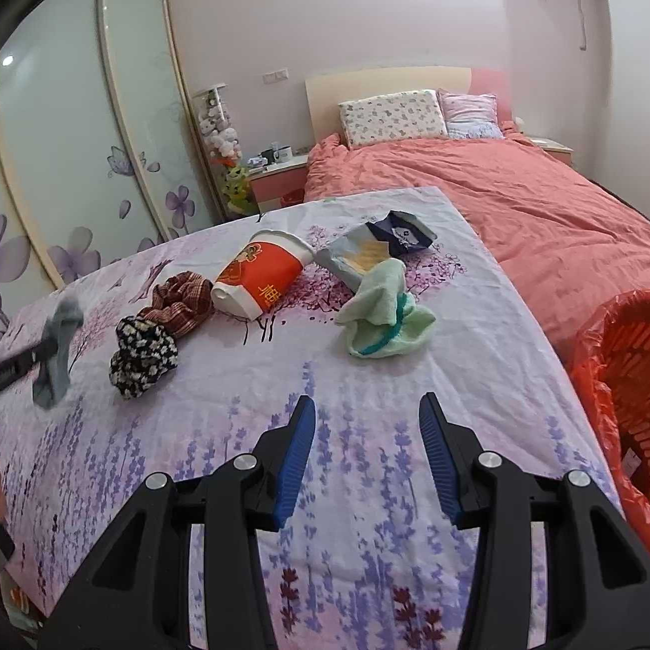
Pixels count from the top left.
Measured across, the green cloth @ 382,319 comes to 5.7 centimeters.
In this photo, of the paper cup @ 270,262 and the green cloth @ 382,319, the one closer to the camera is the green cloth.
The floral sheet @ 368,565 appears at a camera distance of 12.0 centimeters.
